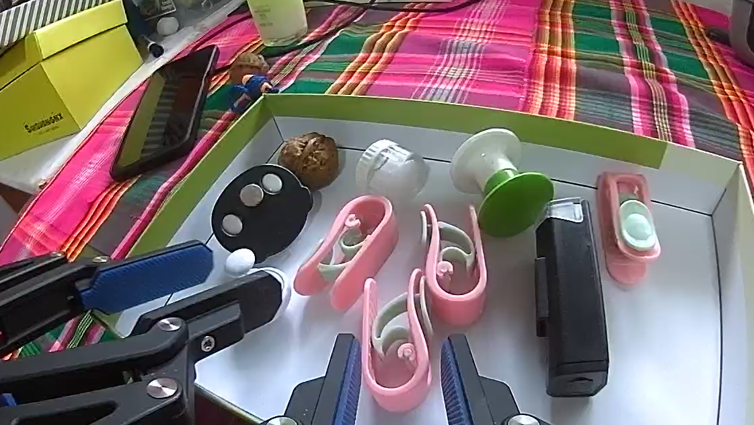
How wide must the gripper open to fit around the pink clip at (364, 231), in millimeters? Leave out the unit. 24
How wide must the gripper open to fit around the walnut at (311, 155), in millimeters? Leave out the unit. 29
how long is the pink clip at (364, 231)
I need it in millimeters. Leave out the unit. 42
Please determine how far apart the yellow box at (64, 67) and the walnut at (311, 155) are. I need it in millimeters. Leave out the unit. 363
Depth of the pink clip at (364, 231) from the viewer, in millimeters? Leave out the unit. 169
